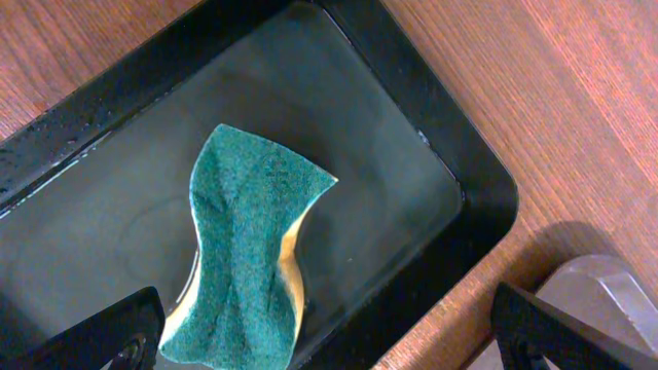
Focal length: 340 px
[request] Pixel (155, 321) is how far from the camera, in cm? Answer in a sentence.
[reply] Looking through the camera, pixel (155, 321) is about 9.2 centimetres away.
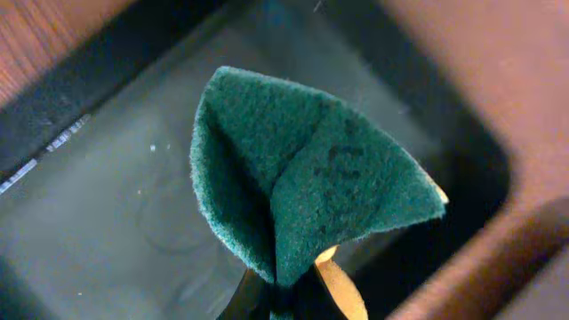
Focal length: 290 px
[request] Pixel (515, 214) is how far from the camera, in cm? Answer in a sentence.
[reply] Looking through the camera, pixel (515, 214) is about 18.4 centimetres away.
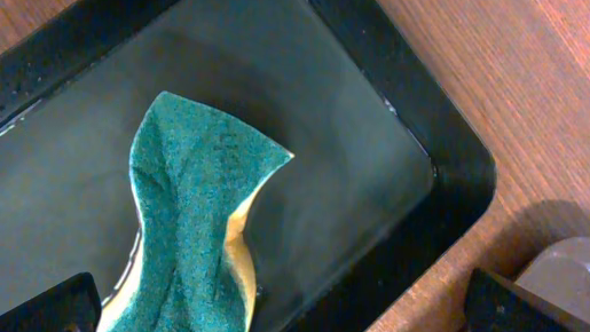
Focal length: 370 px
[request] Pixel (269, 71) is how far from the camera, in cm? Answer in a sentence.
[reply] Looking through the camera, pixel (269, 71) is about 20.2 centimetres away.
